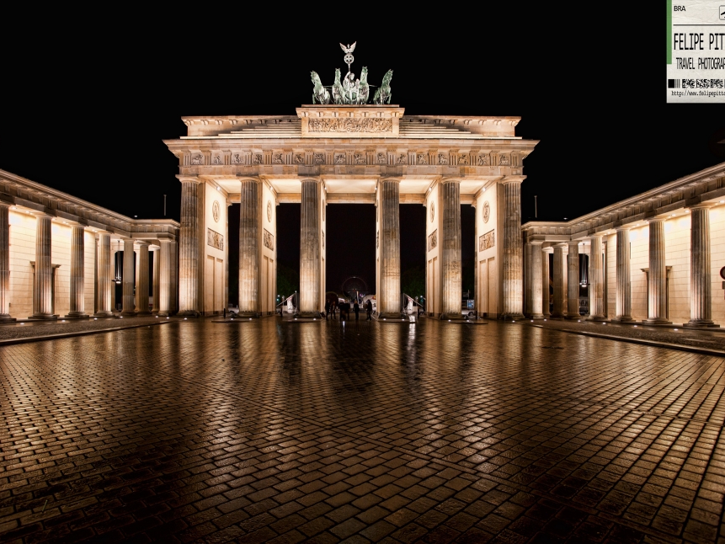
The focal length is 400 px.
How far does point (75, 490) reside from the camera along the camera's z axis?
3303 mm

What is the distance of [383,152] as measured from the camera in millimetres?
33165

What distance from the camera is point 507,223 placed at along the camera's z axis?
1293 inches

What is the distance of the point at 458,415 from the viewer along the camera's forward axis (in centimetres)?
555

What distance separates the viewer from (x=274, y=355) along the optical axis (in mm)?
11160

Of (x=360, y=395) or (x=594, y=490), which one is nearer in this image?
(x=594, y=490)

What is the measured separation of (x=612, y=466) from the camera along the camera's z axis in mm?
3953

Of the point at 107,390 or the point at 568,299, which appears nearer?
the point at 107,390

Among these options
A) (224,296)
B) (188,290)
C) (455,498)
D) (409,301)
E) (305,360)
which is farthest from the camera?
(409,301)

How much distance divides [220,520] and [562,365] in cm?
919

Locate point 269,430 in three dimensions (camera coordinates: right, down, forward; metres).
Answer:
(-1.13, 1.93, 4.85)

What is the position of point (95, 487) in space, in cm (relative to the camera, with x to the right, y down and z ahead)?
(-230, 185, 338)

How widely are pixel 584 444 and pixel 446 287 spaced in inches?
1114

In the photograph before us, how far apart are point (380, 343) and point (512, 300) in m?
20.8

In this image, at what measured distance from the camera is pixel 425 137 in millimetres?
33531

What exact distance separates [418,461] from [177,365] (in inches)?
287

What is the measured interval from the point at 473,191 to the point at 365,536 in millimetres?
39405

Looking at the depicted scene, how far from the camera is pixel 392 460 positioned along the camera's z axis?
402 centimetres

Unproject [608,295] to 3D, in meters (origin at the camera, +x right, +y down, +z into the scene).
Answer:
(21.16, 1.98, 35.29)

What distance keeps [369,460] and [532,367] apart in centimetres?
683

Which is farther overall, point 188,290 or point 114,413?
point 188,290

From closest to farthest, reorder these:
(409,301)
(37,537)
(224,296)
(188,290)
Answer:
(37,537) < (188,290) < (224,296) < (409,301)

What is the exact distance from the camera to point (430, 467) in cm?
385
